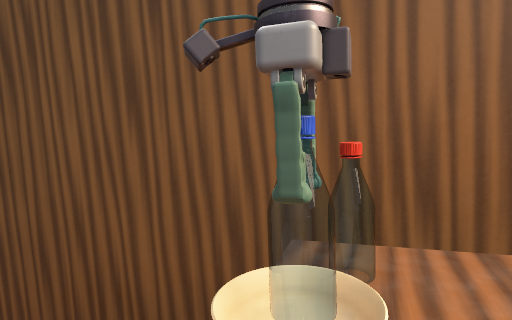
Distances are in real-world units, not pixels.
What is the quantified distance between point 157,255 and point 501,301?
77.9 cm

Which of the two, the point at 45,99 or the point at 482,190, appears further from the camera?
the point at 45,99

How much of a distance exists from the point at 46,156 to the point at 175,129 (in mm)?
456

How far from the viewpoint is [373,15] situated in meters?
0.688

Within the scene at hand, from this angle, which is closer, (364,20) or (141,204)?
(364,20)

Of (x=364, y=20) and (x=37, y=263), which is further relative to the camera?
(x=37, y=263)

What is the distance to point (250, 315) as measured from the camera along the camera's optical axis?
1.086ft

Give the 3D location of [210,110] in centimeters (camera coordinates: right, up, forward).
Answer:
(-11.3, 12.3, 82.4)

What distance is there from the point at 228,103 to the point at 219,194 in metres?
0.228

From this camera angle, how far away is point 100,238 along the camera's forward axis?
0.974m

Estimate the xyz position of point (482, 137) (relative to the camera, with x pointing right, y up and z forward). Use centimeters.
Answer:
(44.2, 4.4, 65.0)

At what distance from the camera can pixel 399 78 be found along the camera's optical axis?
68.5 centimetres

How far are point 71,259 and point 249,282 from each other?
89.0cm

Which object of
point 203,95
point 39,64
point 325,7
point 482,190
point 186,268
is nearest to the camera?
point 325,7

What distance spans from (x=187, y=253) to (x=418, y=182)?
1.940 ft

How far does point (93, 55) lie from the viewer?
0.916 meters

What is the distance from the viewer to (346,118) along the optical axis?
72.5 centimetres

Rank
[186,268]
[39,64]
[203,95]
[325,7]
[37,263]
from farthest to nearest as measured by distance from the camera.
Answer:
[37,263]
[39,64]
[186,268]
[203,95]
[325,7]

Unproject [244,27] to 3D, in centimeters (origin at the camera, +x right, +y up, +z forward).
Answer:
(-2.7, 30.9, 77.6)

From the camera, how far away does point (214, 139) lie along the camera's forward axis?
82.8 cm

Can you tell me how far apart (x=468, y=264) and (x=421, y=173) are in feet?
0.831

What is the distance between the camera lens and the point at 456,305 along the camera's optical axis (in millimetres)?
367

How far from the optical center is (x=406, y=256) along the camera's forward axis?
1.662ft
